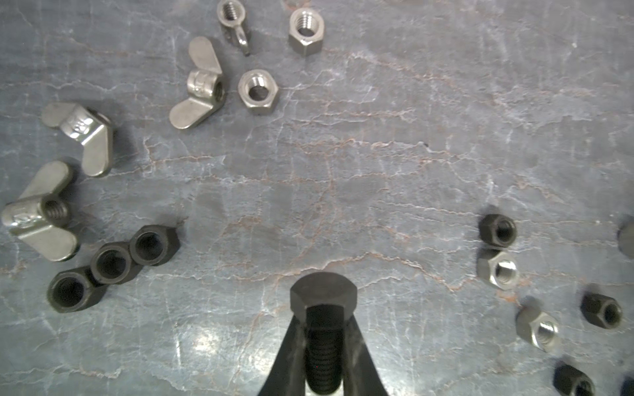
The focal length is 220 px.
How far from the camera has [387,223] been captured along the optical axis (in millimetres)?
160

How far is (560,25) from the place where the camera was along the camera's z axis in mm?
195

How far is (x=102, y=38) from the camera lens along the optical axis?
0.465 ft

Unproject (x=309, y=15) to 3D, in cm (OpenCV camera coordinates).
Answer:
(-1.0, -11.4, 15.0)

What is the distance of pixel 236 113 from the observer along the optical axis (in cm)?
15.0

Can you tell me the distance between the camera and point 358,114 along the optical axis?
162 mm

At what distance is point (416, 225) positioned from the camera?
163 mm

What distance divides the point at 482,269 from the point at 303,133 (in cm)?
16.0

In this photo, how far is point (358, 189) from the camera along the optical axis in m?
0.159

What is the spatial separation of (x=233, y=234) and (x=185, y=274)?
0.121ft

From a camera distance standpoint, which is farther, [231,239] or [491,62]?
[491,62]

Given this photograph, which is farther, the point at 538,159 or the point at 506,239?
the point at 538,159

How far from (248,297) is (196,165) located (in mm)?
87

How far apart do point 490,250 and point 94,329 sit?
0.266 m

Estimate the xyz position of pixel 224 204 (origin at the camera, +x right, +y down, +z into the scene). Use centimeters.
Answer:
(-6.5, 0.5, 14.5)

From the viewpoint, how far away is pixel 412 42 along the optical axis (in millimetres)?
173
